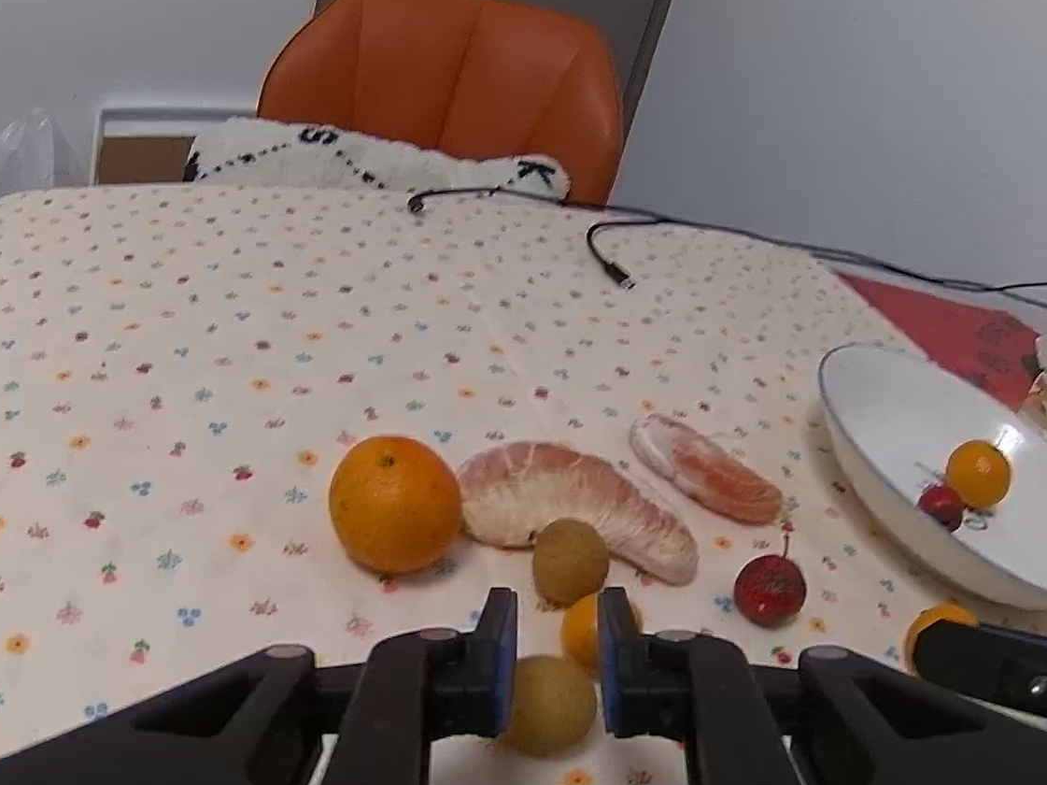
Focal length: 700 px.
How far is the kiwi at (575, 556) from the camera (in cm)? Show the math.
Physical span: about 2.4 cm
Edges: (534, 577), (603, 542)
Apparent span = sqrt((603 - 534)^2 + (577 - 542)^2) = 77 px
Depth = focal length * physical span / apparent span = 700 * 2.4 / 77 = 21.8 cm
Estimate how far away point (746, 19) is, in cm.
132.6
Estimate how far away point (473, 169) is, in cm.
79.6
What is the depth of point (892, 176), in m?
1.05
